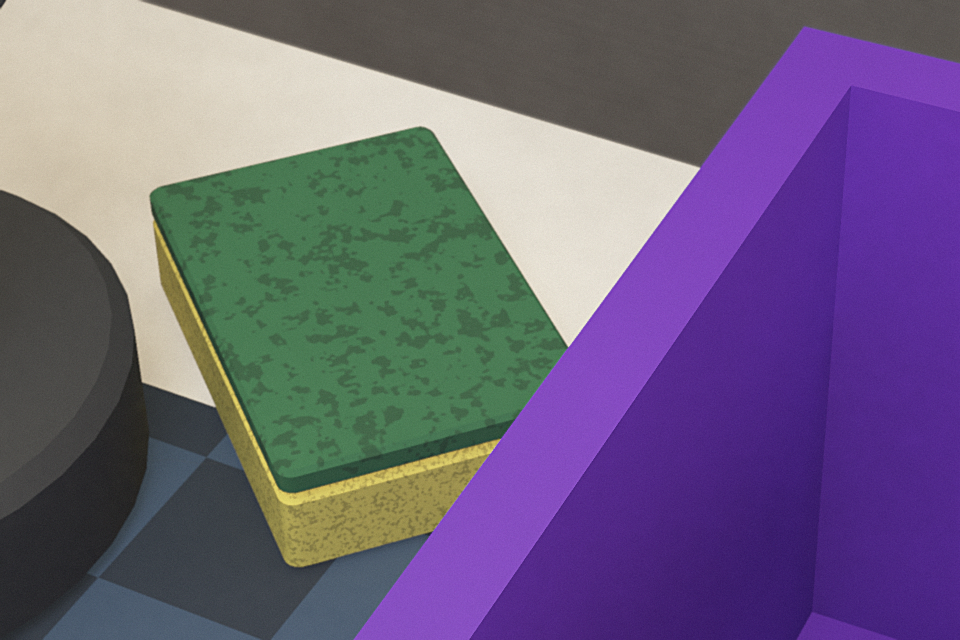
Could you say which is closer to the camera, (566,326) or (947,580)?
(947,580)

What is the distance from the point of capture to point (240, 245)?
541mm

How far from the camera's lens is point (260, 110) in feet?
2.054

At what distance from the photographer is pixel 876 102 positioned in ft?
1.356

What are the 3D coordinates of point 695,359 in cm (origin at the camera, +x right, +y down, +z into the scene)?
(3.1, 0.6, 37.7)

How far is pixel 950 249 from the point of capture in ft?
1.390

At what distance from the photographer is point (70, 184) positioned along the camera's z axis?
60.5cm

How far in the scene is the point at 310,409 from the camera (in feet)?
1.642

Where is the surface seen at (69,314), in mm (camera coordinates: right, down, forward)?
(-79, -1, 511)

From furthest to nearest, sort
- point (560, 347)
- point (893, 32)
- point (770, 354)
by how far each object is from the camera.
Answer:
1. point (893, 32)
2. point (560, 347)
3. point (770, 354)

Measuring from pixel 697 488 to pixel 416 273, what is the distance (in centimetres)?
14.8

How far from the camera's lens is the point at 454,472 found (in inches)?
19.73

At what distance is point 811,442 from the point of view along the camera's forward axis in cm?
45.2

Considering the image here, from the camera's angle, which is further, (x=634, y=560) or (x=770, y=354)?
(x=770, y=354)

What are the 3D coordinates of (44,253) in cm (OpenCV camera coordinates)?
(-8.7, -1.3, 52.6)

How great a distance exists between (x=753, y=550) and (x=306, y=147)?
0.696 ft

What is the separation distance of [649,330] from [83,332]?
0.559ft

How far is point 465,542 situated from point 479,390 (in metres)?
0.168

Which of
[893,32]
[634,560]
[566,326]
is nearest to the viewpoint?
[634,560]

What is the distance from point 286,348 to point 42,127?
0.137 m

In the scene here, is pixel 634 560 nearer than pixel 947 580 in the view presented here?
Yes

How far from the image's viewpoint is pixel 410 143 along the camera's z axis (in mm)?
567

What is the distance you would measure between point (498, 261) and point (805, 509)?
101 mm
